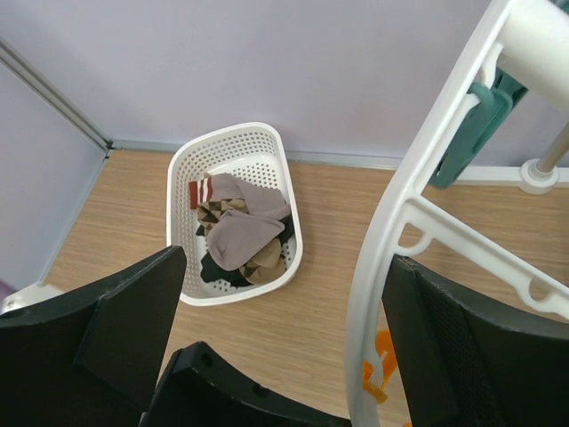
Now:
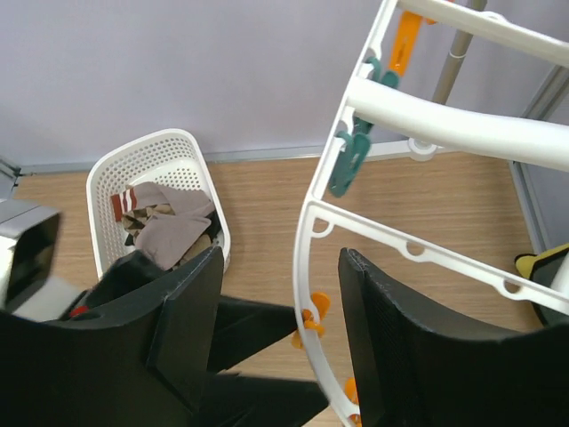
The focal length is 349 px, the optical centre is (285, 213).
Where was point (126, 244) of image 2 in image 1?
[197, 233]
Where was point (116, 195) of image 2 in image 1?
[194, 182]
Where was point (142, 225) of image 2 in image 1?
[216, 219]
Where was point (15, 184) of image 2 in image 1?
[106, 156]
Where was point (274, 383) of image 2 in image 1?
moved
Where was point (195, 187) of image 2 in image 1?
[271, 185]
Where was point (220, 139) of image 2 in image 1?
[305, 138]
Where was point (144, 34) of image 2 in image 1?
[247, 24]
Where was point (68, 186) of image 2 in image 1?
[152, 165]
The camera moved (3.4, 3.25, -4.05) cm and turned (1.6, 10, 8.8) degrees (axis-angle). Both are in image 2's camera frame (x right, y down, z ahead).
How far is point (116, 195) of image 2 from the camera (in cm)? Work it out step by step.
Match in image 1: (194, 182)
Lens distortion: small
Without the rotation = (194, 182) rotated by (-1.6, -10, -8.8) degrees = (122, 210)
Shift in y = 210 - 195 = 15 px
Pixels from centre = 210 - 213 = -3 px
Depth = (focal length × move down - pixels from centre × move ahead) / shift = (349 × 3.25 - (-3) × (-4.05)) / 15 = (1134.25 - 12.15) / 15 = 1122.1 / 15 = 74.8 cm
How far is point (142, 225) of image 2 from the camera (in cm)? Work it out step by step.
Match in image 1: (216, 219)
Lens distortion: small
Without the rotation = (216, 219) rotated by (-1.6, -10, -8.8) degrees = (152, 245)
Shift in y = 245 - 225 = 20 px
Pixels from centre = 245 - 213 = 32 px
Depth = (focal length × move down - pixels from centre × move ahead) / shift = (349 × 3.25 - 32 × (-4.05)) / 20 = (1134.25 - (-129.6)) / 20 = 1263.85 / 20 = 63.2 cm
